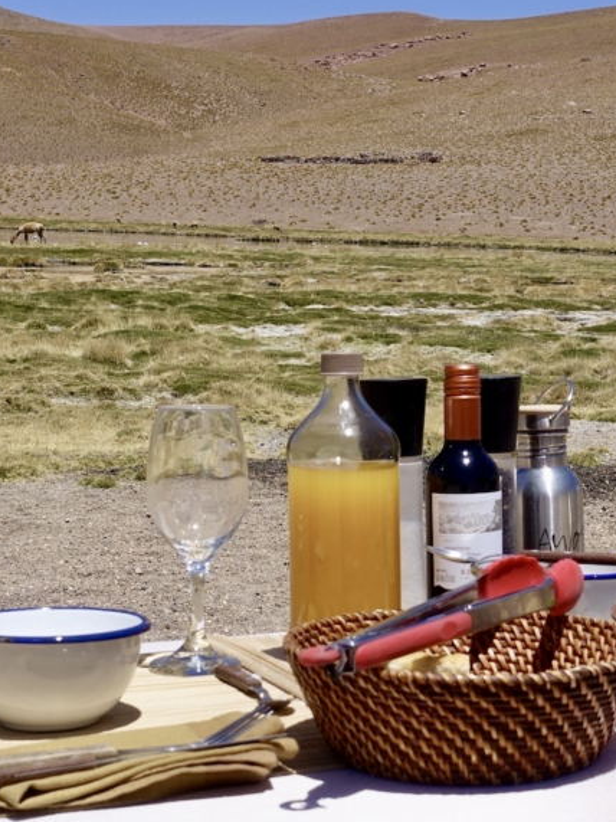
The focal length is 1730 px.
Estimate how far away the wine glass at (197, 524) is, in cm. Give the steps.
Edges: (197, 404), (197, 676)
Actual span across the line of sight: about 21.6 cm
Apparent span = 676 - 404 = 272 px
Distance from the camera = focal length * actual span / apparent span = 1730 * 21.6 / 272 = 137.4 cm
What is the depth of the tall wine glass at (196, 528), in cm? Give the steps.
Edges: (196, 404), (196, 676)
Actual span across the line of sight: about 21.6 cm
Apparent span = 676 - 404 = 272 px
Distance from the camera = focal length * actual span / apparent span = 1730 * 21.6 / 272 = 137.4 cm
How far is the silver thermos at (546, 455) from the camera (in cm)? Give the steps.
Edges: (555, 383), (555, 551)
Actual span across the line of sight: about 14.9 cm
Apparent span = 551 - 383 = 168 px
Distance from the camera = focal length * actual span / apparent span = 1730 * 14.9 / 168 = 153.4 cm
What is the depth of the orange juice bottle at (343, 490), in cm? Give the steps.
Edges: (344, 352), (343, 613)
Actual span across the line of sight: about 21.3 cm
Apparent span = sqrt((344 - 343)^2 + (613 - 352)^2) = 261 px
Distance from the camera = focal length * actual span / apparent span = 1730 * 21.3 / 261 = 141.2 cm
